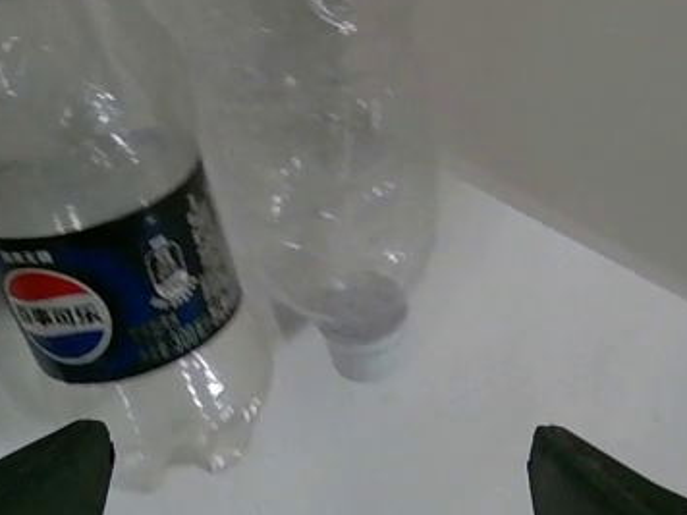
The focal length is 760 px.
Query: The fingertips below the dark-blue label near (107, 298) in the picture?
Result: yes
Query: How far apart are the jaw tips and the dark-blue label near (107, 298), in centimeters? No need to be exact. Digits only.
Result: 6
